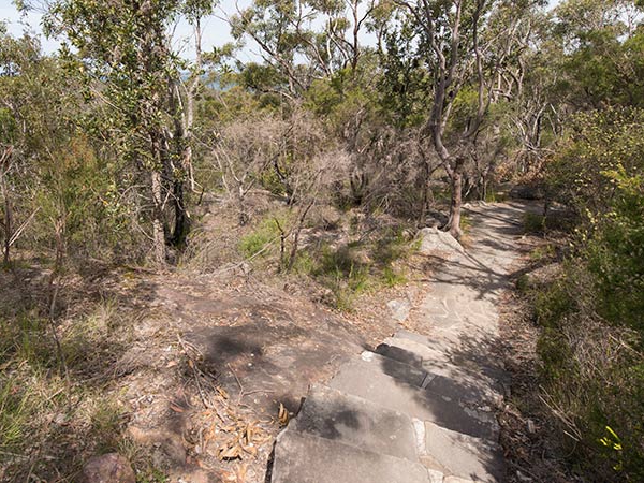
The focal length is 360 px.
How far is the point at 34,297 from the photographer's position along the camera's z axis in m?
3.84

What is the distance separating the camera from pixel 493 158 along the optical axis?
17.3m

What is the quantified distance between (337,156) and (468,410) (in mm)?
8649

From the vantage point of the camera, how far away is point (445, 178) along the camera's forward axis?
16000 mm

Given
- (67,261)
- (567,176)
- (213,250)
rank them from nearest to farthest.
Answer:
(67,261) < (213,250) < (567,176)

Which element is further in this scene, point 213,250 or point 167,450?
point 213,250

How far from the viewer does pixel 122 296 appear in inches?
176

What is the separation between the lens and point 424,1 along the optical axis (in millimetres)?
9821

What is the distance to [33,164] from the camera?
5787 millimetres

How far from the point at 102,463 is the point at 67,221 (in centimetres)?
485

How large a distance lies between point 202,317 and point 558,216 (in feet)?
45.4

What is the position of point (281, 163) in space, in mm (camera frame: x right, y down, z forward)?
(-1495, -2960, 13899)

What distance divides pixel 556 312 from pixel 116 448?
271 inches

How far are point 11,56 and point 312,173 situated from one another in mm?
6755

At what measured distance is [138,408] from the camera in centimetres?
271

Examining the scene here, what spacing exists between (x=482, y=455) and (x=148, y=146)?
271 inches

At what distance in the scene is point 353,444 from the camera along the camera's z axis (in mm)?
2597

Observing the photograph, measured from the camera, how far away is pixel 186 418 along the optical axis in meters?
2.72

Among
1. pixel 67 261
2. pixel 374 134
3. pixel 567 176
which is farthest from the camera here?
pixel 374 134

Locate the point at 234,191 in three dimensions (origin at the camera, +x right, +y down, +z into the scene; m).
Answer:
(-2.58, -1.49, 10.96)

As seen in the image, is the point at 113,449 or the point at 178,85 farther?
the point at 178,85

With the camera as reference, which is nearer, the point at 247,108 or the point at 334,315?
the point at 334,315

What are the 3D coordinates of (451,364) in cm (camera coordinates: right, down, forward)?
(185, 174, 507)
